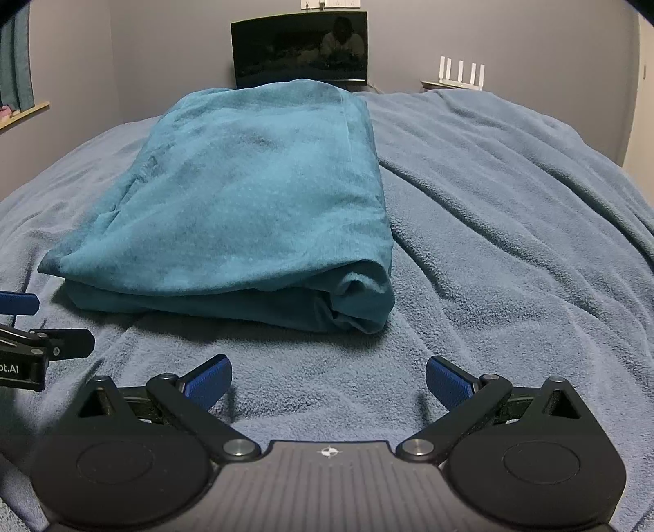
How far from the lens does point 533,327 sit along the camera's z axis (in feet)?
0.634

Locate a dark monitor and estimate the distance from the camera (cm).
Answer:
(301, 53), 157.1 cm

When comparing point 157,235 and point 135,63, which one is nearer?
point 157,235

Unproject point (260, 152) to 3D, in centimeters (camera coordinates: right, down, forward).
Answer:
(-5.5, -10.6, 22.1)

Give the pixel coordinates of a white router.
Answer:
[461, 84]

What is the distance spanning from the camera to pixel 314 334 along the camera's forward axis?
0.207 m

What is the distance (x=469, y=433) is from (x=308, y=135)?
0.251m

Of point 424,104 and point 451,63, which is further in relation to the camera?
point 451,63

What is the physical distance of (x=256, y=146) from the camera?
228mm

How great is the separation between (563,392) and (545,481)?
4.5 centimetres

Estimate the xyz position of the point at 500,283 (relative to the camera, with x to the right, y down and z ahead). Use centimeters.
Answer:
(14.0, -0.4, 23.0)

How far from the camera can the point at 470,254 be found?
263mm

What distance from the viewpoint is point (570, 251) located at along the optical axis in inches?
9.93

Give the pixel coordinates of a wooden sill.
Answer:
(23, 115)

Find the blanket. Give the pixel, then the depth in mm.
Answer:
(511, 246), 264 mm

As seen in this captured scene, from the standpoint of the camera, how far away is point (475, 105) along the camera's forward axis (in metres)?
0.674

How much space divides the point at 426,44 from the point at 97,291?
2277 millimetres

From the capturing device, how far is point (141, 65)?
1.631m

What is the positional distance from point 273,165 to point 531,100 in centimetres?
246.5

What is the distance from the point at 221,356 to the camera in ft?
0.417

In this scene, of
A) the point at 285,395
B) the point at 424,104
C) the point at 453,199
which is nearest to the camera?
the point at 285,395
